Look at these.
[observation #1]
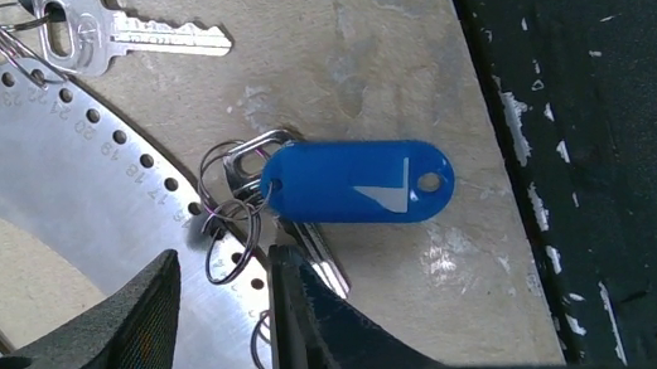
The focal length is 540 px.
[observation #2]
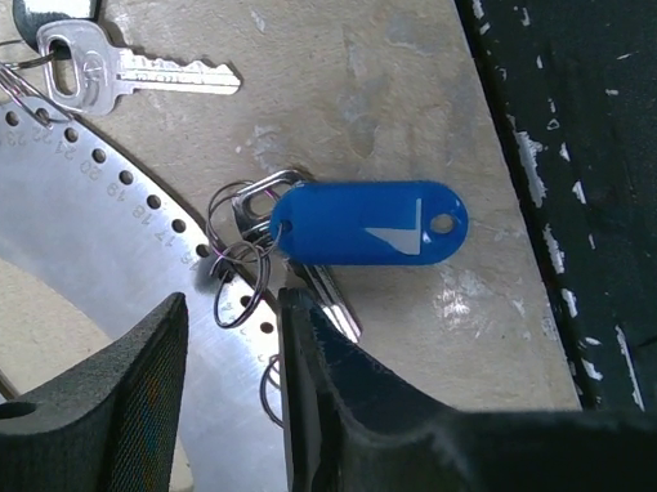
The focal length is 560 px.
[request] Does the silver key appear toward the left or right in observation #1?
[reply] left
